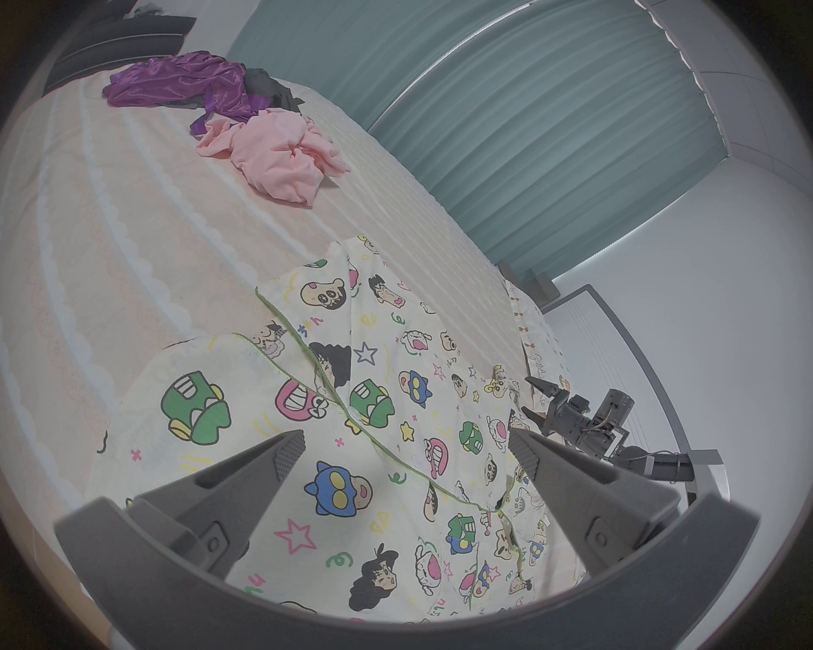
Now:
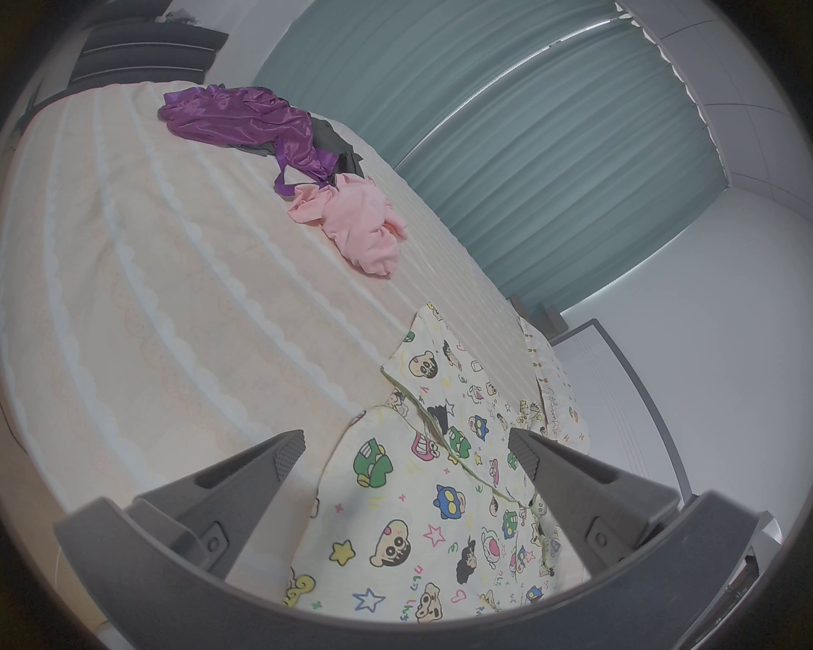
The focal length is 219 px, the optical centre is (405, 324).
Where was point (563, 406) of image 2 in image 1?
[552, 373]
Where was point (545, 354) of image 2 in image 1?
[532, 318]
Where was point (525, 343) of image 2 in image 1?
[510, 306]
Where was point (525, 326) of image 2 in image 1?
[511, 289]
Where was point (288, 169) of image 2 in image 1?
[216, 116]
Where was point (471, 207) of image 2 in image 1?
[451, 166]
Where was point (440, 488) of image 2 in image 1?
[323, 466]
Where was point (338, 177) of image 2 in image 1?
[261, 112]
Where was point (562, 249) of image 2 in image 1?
[553, 211]
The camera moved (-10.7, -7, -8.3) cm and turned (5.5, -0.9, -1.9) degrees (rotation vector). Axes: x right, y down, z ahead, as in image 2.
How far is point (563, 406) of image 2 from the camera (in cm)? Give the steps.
In image 1: (552, 373)
Lens distortion: too large to triangulate
Depth ≈ 68.1 cm
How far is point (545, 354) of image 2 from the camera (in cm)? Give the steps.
In image 1: (532, 318)
Lens distortion: too large to triangulate
Depth ≈ 94.1 cm
